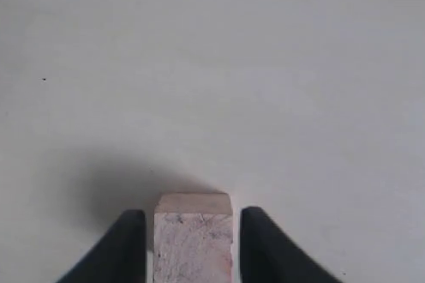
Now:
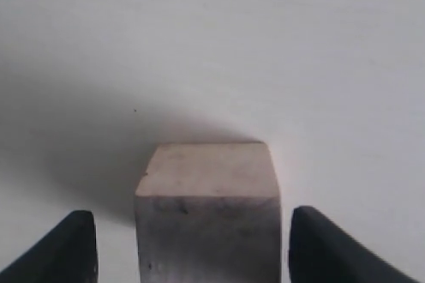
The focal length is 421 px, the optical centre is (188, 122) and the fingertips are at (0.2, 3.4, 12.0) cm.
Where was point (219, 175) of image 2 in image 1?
[200, 206]
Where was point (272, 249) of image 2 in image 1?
[228, 245]
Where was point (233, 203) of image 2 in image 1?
[207, 217]
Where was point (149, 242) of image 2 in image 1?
[160, 241]
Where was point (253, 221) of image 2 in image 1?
[217, 228]
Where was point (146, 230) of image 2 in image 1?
[159, 233]
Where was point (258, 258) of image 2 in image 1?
[220, 251]
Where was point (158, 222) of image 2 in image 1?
[166, 228]
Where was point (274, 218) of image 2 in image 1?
[229, 227]
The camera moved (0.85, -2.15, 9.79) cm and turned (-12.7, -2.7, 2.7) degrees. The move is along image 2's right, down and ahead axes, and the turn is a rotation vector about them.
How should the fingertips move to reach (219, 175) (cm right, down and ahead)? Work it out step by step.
In image 1: (200, 206)
Lens distortion: small
Without the rotation = (200, 206) rotated by (12.7, 2.7, -2.7) degrees = (221, 111)
Parallax in y = 111 - 175 = -64 px
Pixels from centre = 111 - 122 = -11 px
Depth = (focal length · move down - pixels from centre · move ahead) / parallax = (421 · (-2.15) - (-11) · 9.79) / (-64) = (-905.15 - (-107.69)) / (-64) = -797.46 / (-64) = 12.5 cm
Right of the camera = (x - centre x) · depth / focal length = (219 - 188) · 12.5 / 421 = 0.9 cm
Down from the camera = (y - centre y) · depth / focal length = (175 - 122) · 12.5 / 421 = 1.6 cm
Offset = (right, down, depth) - fingertips = (0.9, 1.6, 12.5) - (0.2, 3.4, 12.0) = (0.7, -1.8, 0.5) cm
Between the fingers? maybe
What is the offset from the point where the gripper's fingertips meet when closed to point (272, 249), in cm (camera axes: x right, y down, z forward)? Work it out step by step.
In image 1: (228, 245)
Lens distortion: small
Without the rotation = (228, 245) rotated by (12.7, 2.7, -2.7) degrees = (250, 146)
Parallax in y = 146 - 249 = -103 px
Pixels from centre = 146 - 122 = 24 px
Depth = (focal length · move down - pixels from centre · move ahead) / parallax = (421 · (-2.15) - 24 · 9.79) / (-103) = (-905.15 - 234.96) / (-103) = -1140.11 / (-103) = 11.1 cm
Right of the camera = (x - centre x) · depth / focal length = (272 - 188) · 11.1 / 421 = 2.2 cm
Down from the camera = (y - centre y) · depth / focal length = (249 - 122) · 11.1 / 421 = 3.3 cm
Offset = (right, down, depth) - fingertips = (2.2, 3.3, 11.1) - (0.2, 3.4, 12.0) = (2.0, -0.1, -0.9) cm
Between the fingers? maybe
